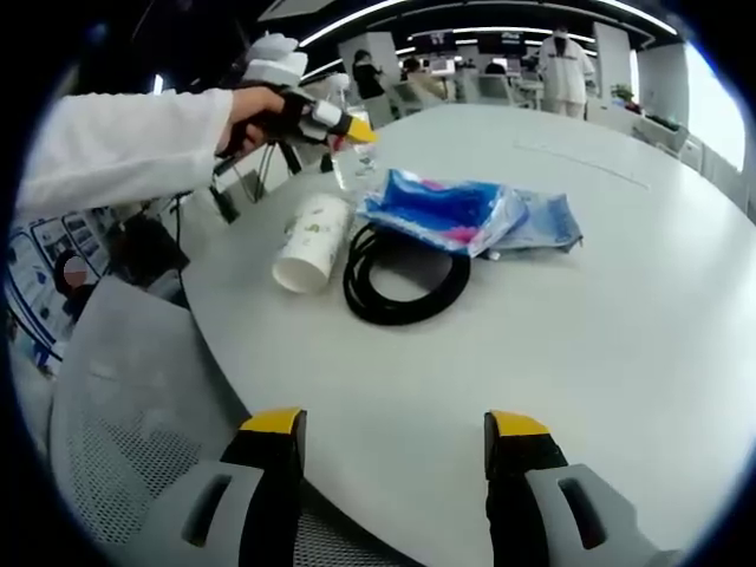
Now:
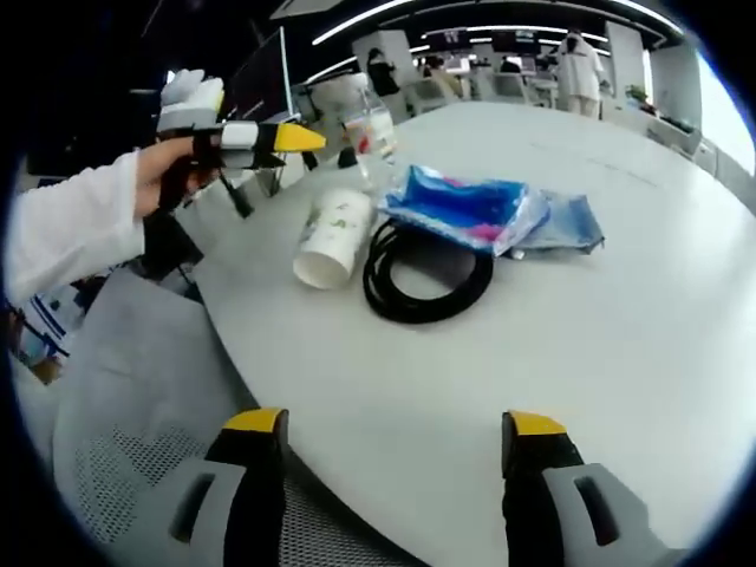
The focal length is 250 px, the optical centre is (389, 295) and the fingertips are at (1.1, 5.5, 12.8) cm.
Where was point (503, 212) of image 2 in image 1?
[479, 214]
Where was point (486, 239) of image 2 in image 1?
[461, 241]
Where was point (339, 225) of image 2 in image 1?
[313, 229]
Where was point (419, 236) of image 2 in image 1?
[397, 240]
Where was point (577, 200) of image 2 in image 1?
[556, 199]
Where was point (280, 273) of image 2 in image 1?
[263, 278]
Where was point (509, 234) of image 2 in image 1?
[484, 235]
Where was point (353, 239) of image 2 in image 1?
[329, 243]
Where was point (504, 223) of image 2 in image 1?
[480, 225]
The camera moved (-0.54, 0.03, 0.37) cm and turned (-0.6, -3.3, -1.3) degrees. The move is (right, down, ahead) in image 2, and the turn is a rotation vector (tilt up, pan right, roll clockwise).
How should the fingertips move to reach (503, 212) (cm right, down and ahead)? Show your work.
Match in image 1: (479, 214)
Lens distortion: too large to triangulate
Estimated depth: about 17.2 cm
Right of the camera: about 8.8 cm
Down from the camera: about -6.4 cm
Offset = (right, down, depth) - fingertips = (8.8, -6.4, 17.2) - (1.1, 5.5, 12.8) = (7.7, -11.9, 4.4) cm
Between the fingers? no
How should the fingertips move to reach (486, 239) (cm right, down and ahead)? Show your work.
Match in image 1: (461, 241)
Lens distortion: small
Without the rotation = (461, 241) rotated by (0.6, 3.3, 1.3) degrees = (478, 239)
Shift in x = 478 - 486 = -8 px, too small to triangulate
Estimated depth: about 16.8 cm
Right of the camera: about 6.9 cm
Down from the camera: about -4.0 cm
Offset = (right, down, depth) - fingertips = (6.9, -4.0, 16.8) - (1.1, 5.5, 12.8) = (5.8, -9.5, 4.0) cm
Between the fingers? no
